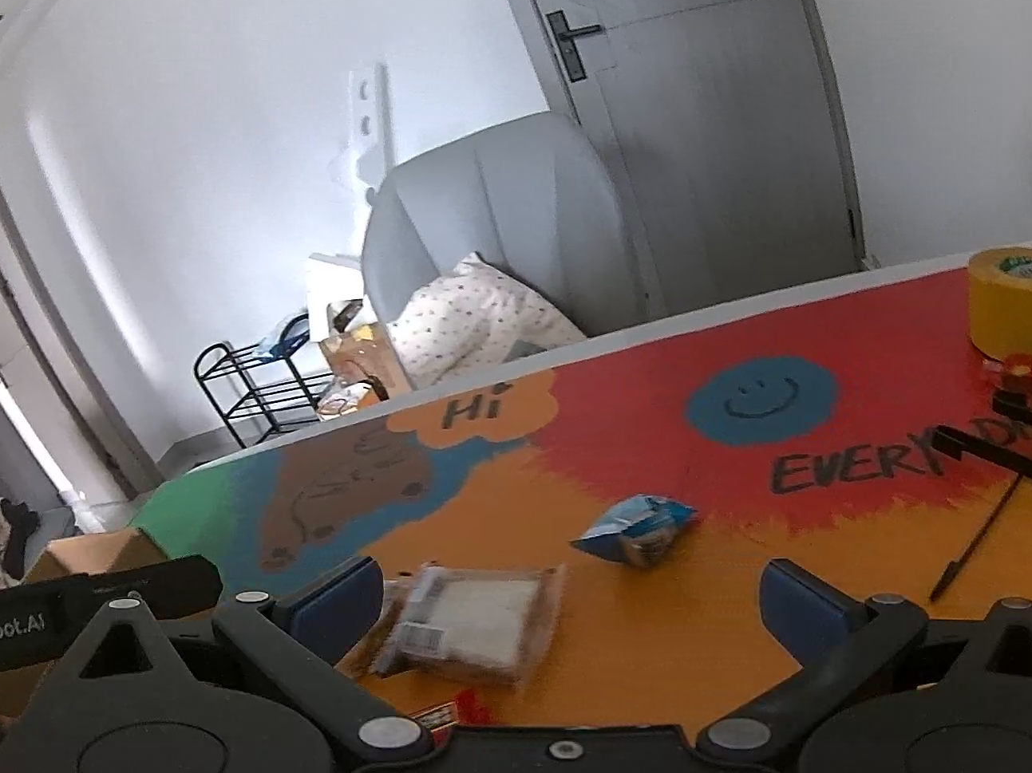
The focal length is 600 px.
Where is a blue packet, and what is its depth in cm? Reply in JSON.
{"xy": [638, 523], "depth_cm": 25.6}
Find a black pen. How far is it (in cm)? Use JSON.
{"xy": [977, 539], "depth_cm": 21.6}
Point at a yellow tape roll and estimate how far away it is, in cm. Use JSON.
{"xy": [1025, 304], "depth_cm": 26.8}
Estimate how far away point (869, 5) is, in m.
1.039
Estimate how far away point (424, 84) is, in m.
1.653
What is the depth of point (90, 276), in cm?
212.3
